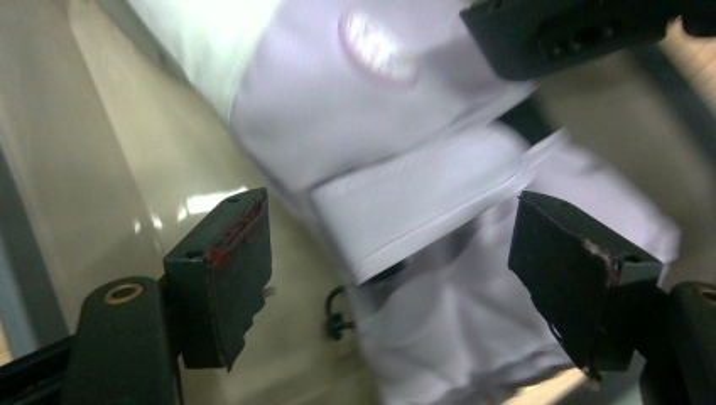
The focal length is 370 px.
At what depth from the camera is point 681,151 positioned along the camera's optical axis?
21.3cm

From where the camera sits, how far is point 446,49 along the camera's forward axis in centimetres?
10.7

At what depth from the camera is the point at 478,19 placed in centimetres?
8.2

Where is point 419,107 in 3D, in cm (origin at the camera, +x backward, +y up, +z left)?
(-9.8, 2.6, -1.6)

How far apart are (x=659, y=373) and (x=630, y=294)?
0.042ft

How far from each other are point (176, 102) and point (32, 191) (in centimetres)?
7.0

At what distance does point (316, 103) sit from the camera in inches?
3.75

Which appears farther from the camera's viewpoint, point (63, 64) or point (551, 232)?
point (63, 64)

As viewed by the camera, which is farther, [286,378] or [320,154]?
[286,378]

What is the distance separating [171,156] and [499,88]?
14.5 cm

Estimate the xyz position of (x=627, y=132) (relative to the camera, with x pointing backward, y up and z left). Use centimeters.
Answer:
(-21.1, 4.1, -15.6)

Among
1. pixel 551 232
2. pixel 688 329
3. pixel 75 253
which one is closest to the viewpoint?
pixel 688 329

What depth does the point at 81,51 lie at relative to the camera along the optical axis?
17.8 cm

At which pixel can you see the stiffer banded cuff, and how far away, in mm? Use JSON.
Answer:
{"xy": [423, 216], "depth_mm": 86}

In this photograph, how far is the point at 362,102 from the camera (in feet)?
0.314

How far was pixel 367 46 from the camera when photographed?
96 millimetres

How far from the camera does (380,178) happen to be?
88 mm

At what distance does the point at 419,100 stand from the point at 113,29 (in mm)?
176
